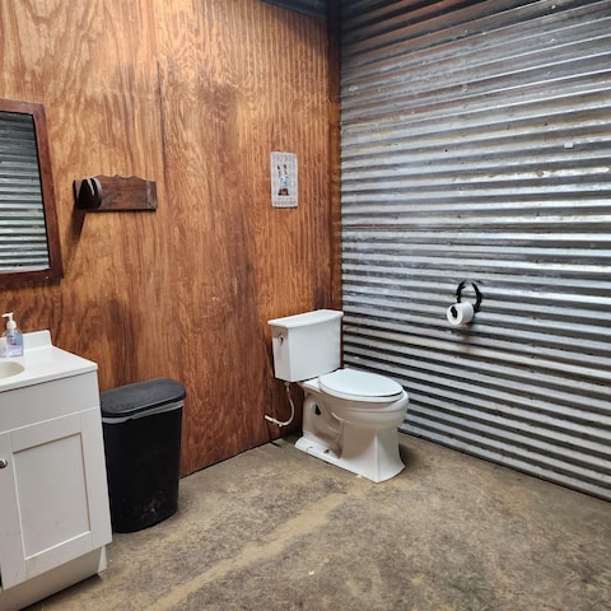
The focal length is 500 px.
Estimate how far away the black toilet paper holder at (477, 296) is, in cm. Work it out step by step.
Edges: (474, 281), (474, 312)
Actual size ≈ 17.1 cm
Size in the image = 312 − 281 = 31 px
Depth = focal length × actual size / size in the image = 500 × 17.1 / 31 = 275.8 cm
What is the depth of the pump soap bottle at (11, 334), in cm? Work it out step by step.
Edges: (12, 312), (14, 357)
Actual size ≈ 18.4 cm
Size in the image = √((14 − 12)² + (357 − 312)²) = 45 px
Depth = focal length × actual size / size in the image = 500 × 18.4 / 45 = 204.4 cm
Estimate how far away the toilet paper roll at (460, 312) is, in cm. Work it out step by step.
Edges: (446, 314), (475, 314)
Actual size ≈ 15.8 cm
Size in the image = 475 − 446 = 29 px
Depth = focal length × actual size / size in the image = 500 × 15.8 / 29 = 272.4 cm
